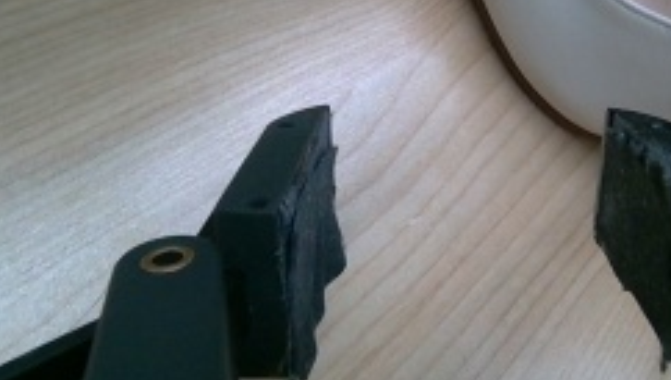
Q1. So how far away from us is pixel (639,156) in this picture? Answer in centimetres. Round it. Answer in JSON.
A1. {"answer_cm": 9}

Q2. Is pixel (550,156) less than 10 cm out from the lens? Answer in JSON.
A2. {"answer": false}

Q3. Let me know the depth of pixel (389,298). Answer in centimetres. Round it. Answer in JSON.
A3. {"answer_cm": 14}

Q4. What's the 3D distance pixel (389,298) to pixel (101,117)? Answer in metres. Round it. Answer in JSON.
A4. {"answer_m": 0.07}

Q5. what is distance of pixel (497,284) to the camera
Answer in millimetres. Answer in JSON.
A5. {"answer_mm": 148}

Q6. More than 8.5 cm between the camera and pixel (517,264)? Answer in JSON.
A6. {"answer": true}

